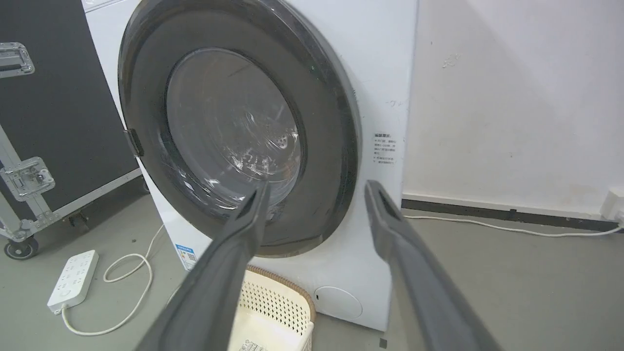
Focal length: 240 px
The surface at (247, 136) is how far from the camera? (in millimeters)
468 millimeters.
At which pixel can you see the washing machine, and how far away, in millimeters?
(370, 97), 321 millimeters
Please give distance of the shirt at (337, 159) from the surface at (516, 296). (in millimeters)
I don't see the shirt anywhere in the frame.
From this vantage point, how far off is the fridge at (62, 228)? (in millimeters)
I can't find the fridge in this picture.
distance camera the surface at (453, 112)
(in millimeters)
763 millimeters.
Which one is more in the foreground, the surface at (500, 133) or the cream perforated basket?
The cream perforated basket.
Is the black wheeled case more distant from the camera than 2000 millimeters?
No.
